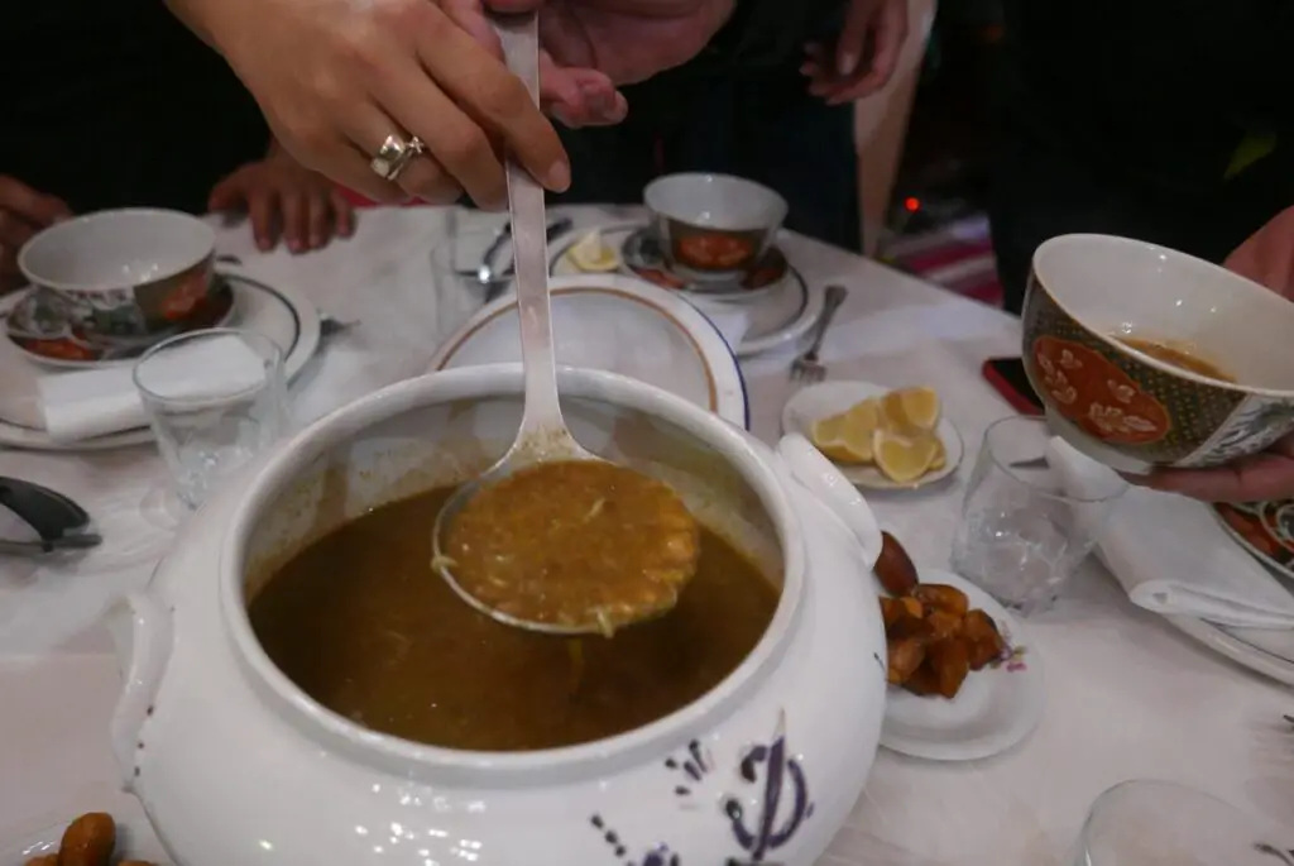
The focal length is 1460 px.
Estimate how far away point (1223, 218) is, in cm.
109.3
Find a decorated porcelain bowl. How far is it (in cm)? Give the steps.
Location: (124, 273)
Endpoints: (25, 276), (212, 271)
Apparent size = √((212 − 25)² + (276 − 271)²) = 187 px
Physical size ≈ 12.3 cm
Distance from the camera = focal length × physical size ÷ apparent size = 1460 × 12.3 ÷ 187 = 96.0 cm
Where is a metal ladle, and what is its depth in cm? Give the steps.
Location: (536, 344)
Endpoints: (521, 625), (531, 13)
Apparent size = √((531 − 521)² + (625 − 13)²) = 612 px
Physical size ≈ 28.7 cm
Distance from the camera = focal length × physical size ÷ apparent size = 1460 × 28.7 ÷ 612 = 68.5 cm
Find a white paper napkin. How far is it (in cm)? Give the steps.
Location: (123, 400)
Endpoints: (46, 416), (260, 359)
Apparent size = √((260 − 46)² + (416 − 359)²) = 221 px
Physical size ≈ 13.2 cm
Distance from the camera = focal length × physical size ÷ apparent size = 1460 × 13.2 ÷ 221 = 87.2 cm
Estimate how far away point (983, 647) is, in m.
0.748
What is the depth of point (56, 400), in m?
0.849
